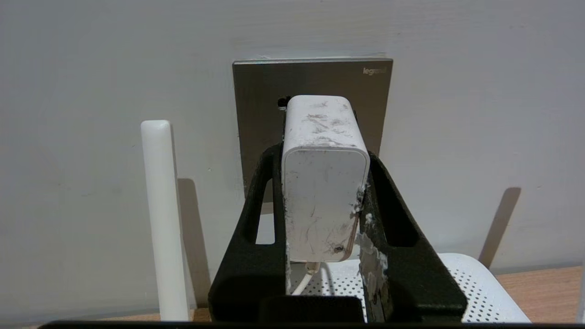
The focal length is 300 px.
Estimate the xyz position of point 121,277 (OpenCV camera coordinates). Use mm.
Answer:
(-126, 80, 217)

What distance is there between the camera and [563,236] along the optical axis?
0.836 feet

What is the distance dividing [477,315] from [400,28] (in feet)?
0.60

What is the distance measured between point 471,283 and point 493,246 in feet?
0.19

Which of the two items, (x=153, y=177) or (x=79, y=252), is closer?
(x=153, y=177)

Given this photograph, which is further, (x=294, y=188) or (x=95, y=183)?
(x=95, y=183)

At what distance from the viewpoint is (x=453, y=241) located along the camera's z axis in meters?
0.24

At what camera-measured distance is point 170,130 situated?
0.14 m

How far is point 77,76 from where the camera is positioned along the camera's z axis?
0.492ft

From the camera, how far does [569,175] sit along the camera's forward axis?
22.3 centimetres

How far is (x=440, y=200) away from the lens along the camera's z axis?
21.7 centimetres

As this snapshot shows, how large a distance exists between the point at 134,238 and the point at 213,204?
0.199 feet

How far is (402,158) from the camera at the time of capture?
0.20m

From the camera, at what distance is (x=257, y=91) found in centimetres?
15.4

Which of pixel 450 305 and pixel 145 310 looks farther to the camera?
pixel 145 310

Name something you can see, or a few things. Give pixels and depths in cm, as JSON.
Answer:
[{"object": "socket", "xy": [256, 101], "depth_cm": 15.7}, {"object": "adapter", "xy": [322, 183], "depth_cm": 10.4}]

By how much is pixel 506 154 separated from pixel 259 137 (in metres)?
0.17

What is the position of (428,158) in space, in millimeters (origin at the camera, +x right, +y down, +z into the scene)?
(90, -7, 198)
